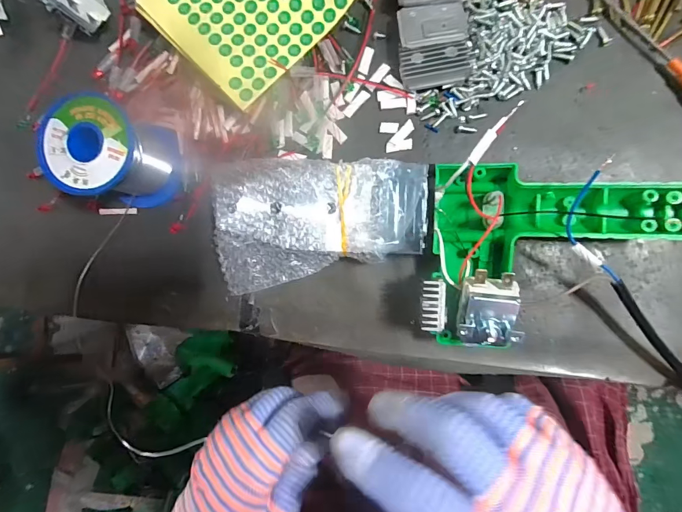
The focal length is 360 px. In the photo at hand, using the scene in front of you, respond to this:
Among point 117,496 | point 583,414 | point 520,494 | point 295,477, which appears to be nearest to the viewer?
point 520,494

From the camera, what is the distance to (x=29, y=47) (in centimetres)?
31.2

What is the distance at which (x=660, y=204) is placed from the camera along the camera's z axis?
0.220 m

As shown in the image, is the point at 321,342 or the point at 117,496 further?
the point at 117,496

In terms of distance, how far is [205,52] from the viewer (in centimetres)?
27.0

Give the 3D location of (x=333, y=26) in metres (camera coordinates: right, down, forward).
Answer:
(-0.006, -0.170, 0.268)

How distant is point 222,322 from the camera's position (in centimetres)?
28.3

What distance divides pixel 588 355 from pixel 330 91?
0.264 meters

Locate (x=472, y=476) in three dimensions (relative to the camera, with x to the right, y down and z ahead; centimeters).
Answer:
(5.4, 9.0, 14.8)

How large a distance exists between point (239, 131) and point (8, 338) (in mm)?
1502

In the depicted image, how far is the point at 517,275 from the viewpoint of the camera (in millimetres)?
259

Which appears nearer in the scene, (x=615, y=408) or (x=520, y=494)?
(x=520, y=494)

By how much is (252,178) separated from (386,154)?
0.325 ft

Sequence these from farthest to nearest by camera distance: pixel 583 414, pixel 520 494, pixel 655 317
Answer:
pixel 583 414, pixel 655 317, pixel 520 494

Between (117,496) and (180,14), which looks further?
(117,496)

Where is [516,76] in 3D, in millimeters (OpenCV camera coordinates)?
(124, -127, 256)

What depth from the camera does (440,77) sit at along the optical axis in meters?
0.256

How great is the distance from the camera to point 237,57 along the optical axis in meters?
0.267

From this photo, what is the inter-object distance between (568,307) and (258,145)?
0.833 feet

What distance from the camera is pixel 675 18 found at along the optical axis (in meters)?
0.248

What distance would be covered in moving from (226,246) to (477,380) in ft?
0.935

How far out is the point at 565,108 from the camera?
0.257 meters

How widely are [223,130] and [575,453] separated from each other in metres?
0.297
